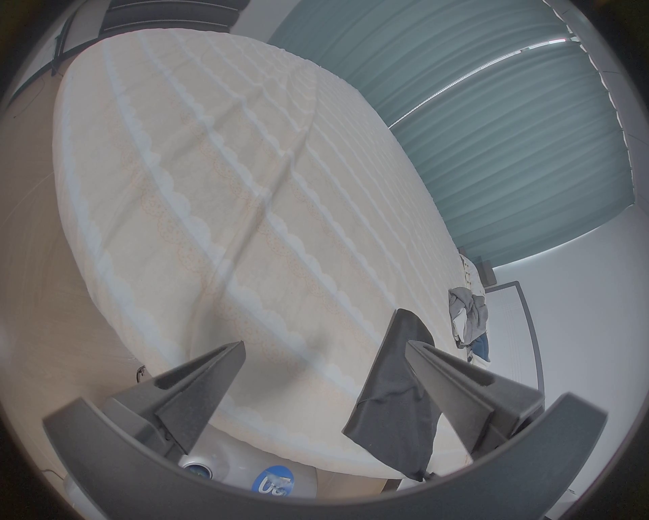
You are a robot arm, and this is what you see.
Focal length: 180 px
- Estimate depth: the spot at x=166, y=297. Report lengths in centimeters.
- About 10 cm
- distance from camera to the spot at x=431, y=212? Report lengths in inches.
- About 34 in
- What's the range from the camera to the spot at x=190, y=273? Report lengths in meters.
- About 0.11 m
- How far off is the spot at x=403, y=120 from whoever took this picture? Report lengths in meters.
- About 1.14 m
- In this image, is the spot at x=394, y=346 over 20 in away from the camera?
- No
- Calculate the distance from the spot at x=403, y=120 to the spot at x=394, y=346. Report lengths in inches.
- About 65 in
